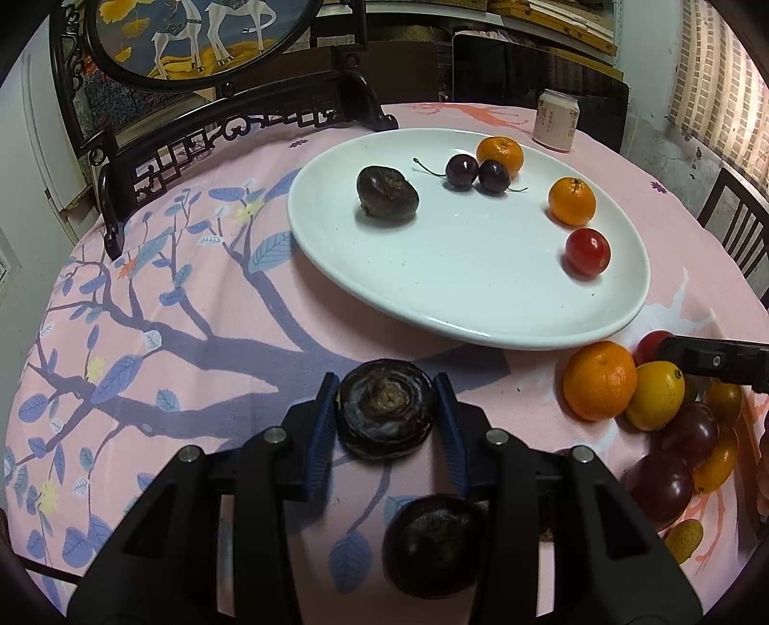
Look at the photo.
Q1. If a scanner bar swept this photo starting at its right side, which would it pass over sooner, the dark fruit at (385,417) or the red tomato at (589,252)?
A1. the red tomato

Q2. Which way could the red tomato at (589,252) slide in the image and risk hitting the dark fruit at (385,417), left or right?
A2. left

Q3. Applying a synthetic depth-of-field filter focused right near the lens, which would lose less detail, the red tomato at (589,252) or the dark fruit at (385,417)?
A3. the dark fruit

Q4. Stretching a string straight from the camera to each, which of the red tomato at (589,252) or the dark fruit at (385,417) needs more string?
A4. the red tomato

